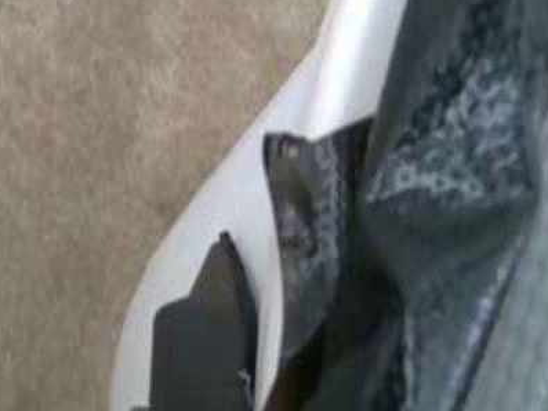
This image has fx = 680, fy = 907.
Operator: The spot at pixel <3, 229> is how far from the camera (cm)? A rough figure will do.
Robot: 45 centimeters from the camera.
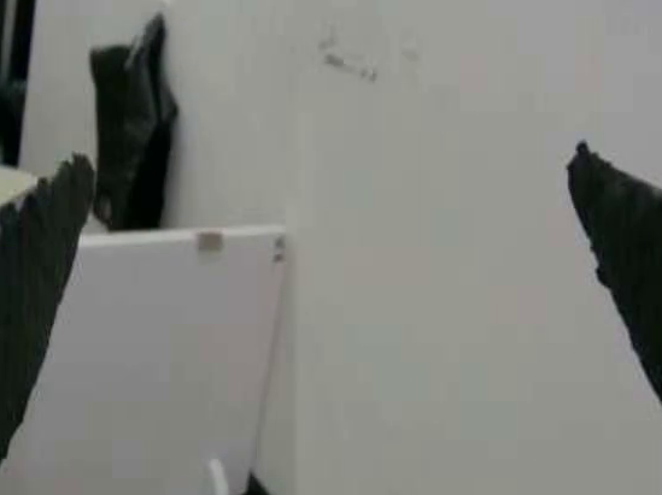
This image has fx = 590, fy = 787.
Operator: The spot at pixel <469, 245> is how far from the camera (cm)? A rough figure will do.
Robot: 83 centimeters from the camera.
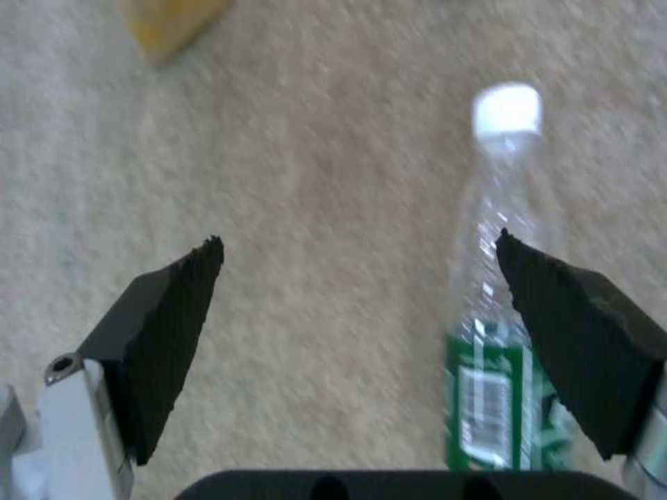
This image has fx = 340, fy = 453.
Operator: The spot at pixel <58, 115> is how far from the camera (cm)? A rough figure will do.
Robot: 35 centimeters from the camera.
